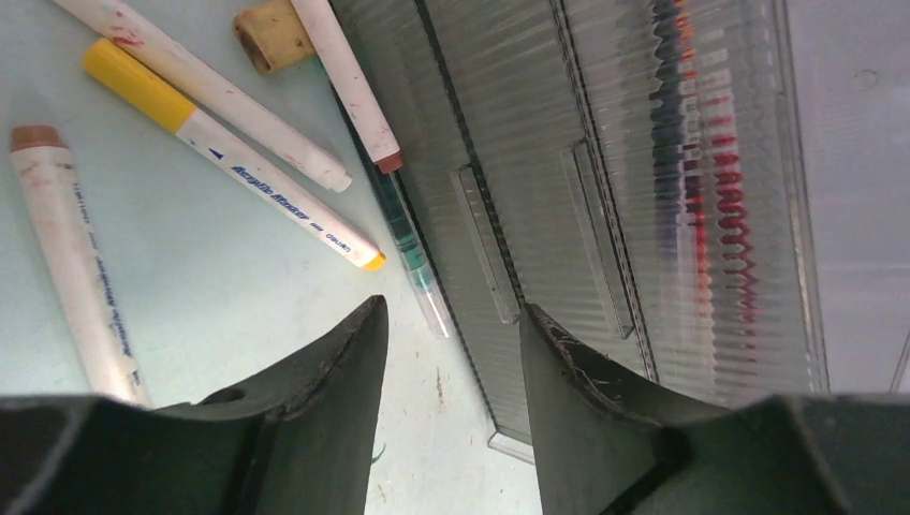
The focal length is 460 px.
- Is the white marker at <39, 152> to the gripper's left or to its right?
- Left.
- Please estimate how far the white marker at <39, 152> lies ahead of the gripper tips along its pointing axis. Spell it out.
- Two centimetres.
